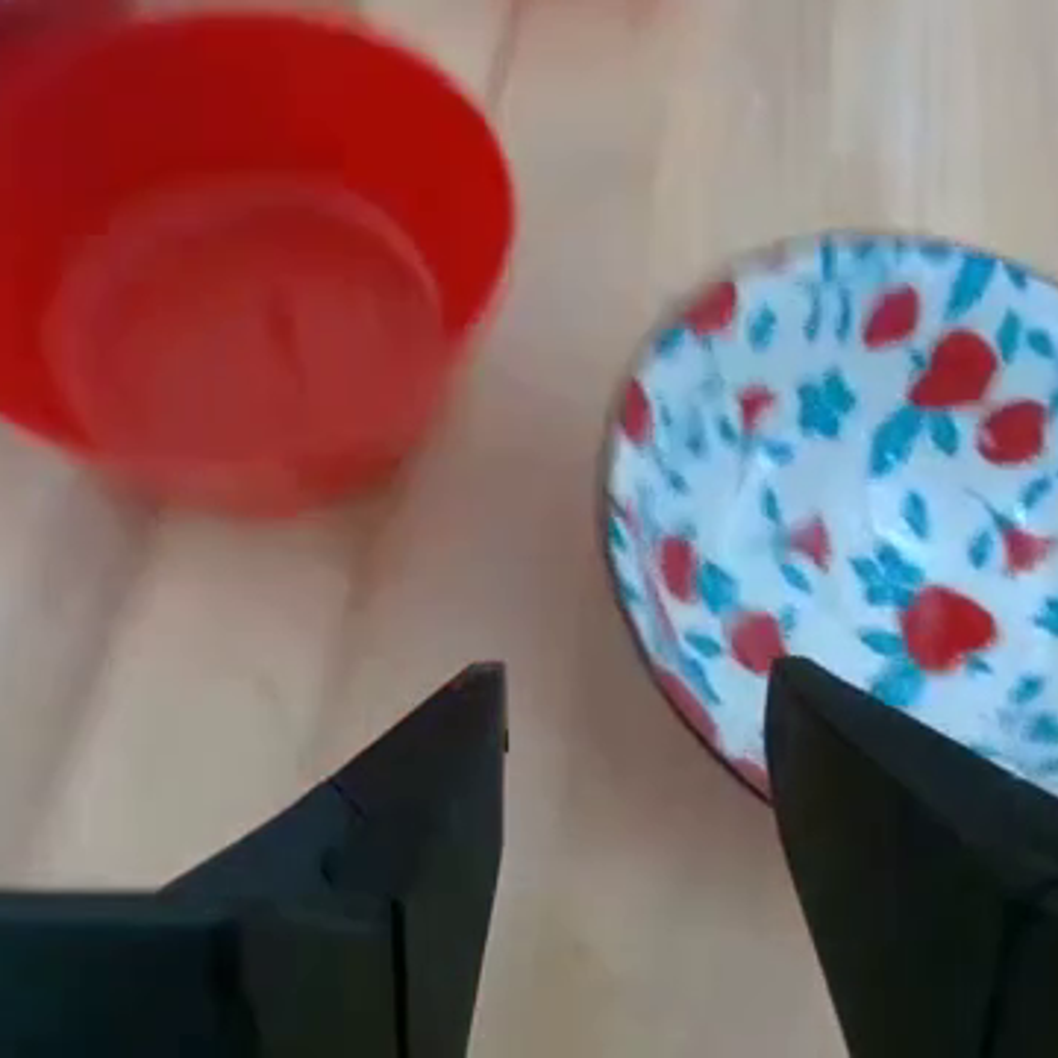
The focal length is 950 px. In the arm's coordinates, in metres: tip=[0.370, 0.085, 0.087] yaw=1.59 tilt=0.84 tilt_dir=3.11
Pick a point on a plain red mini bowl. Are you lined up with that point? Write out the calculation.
Plain red mini bowl: pixel (210, 210)
Where the gripper would land if lowered straight down: (563, 834)
Gap right in the picture ~ -0.089 m
Gap up in the picture ~ 0.146 m
Picture right, in the arm's axes = (cos(yaw), sin(yaw)) = (cos(1.59), sin(1.59)) = (-0.019, 1.000)
Picture up, in the arm's axes = (-sin(yaw), cos(yaw)) = (-1.000, -0.019)
Move = gap right * picture right + gap up * picture up = -0.089 * (-0.019, 1.000) + 0.146 * (-1.000, -0.019) = (-0.144, -0.092) m
Target = tip + move = (0.370, 0.085) + (-0.144, -0.092) = (0.226, -0.007) m
Length of the move = sqrt((-0.144)**2 + (-0.092)**2) = 0.171 m
Lined up (within 0.02 m)? 0.171 >= 0.02, so no
